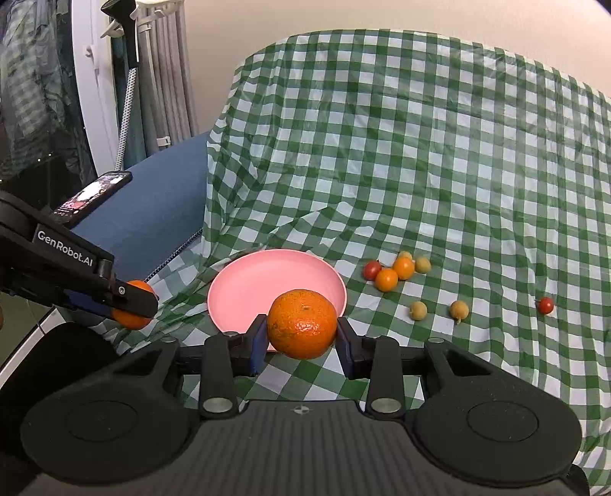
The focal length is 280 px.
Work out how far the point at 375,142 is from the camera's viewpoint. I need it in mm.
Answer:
606 mm
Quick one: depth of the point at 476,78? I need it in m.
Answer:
0.488 m
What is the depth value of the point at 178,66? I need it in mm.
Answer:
833 mm
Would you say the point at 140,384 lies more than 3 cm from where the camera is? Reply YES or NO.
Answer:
YES
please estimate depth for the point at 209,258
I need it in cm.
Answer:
46.3 cm
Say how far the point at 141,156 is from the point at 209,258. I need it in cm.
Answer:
63.7 cm
